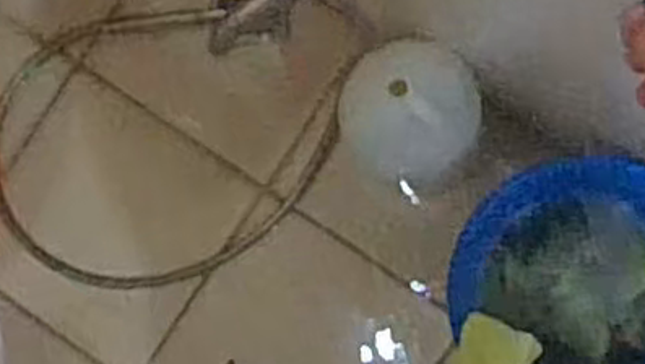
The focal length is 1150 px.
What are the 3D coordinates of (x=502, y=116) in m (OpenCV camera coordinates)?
(0.195, -0.071, 1.247)

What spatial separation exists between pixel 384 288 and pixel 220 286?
0.22 meters

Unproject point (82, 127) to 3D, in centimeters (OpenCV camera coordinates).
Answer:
(-31.4, -7.1, 151.1)

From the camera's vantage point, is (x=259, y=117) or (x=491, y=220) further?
(x=259, y=117)

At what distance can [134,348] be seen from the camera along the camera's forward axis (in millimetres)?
1489

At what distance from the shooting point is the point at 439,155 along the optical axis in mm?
1287

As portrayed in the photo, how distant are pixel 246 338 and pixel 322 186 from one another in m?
0.22

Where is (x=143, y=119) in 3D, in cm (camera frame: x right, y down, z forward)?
(-23.1, -8.1, 149.7)

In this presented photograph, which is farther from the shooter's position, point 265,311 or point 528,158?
point 265,311

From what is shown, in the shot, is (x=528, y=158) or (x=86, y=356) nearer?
(x=528, y=158)

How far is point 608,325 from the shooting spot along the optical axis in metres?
1.26

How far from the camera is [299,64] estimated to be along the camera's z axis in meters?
1.42

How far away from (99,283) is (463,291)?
0.49 meters

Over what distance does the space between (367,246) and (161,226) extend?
0.932ft

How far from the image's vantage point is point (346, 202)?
4.596 feet

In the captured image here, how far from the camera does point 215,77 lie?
146.2 cm

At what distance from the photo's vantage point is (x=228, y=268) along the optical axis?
147.2 centimetres

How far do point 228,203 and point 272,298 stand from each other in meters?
0.13

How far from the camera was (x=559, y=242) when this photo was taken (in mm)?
1262

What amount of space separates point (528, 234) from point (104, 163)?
568mm

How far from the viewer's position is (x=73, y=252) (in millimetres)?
1508
